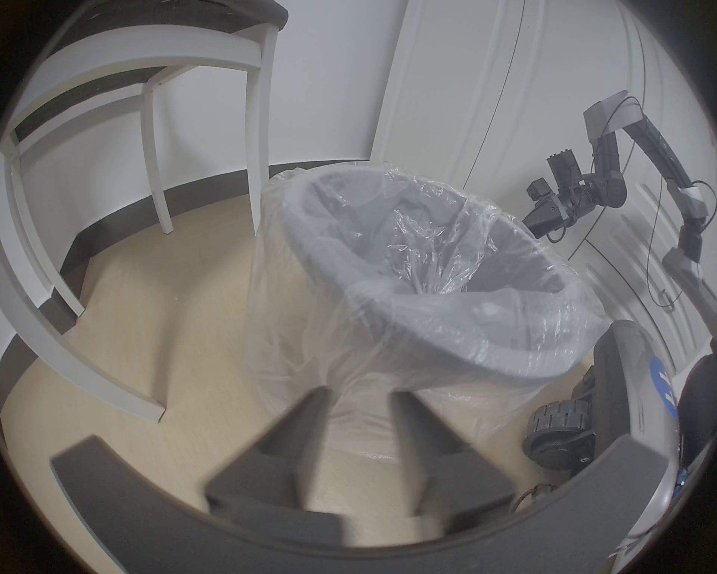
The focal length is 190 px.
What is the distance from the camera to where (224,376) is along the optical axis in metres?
0.227

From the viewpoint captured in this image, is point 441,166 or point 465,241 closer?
point 465,241

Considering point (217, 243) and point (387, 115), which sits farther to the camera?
point (387, 115)

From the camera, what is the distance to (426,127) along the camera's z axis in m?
0.502

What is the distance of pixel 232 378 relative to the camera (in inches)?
8.94

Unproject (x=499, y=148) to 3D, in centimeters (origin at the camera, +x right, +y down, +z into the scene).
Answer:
(40.4, -39.5, 39.4)

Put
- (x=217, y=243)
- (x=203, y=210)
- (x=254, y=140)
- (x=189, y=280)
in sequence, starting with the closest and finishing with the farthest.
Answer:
(x=254, y=140)
(x=189, y=280)
(x=217, y=243)
(x=203, y=210)

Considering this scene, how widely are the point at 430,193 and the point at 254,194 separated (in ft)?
0.874

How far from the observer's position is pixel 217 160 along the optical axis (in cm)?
47.1

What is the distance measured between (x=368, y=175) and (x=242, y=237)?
0.426 m

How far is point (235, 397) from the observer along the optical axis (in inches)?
8.35

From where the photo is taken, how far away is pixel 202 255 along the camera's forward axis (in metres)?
0.374

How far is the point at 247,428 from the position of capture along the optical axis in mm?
190

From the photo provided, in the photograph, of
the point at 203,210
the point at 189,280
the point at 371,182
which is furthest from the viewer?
the point at 203,210

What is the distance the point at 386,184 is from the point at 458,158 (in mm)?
540

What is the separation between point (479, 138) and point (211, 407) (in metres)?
0.842

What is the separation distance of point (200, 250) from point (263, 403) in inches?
15.33

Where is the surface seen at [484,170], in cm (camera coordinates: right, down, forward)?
(37.9, -34.9, 45.9)

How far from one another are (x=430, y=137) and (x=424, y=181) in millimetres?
550

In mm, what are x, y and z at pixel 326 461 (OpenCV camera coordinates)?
(-38, 211, 184)

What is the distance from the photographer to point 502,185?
1.449 ft

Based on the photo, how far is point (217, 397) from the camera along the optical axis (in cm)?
20.4
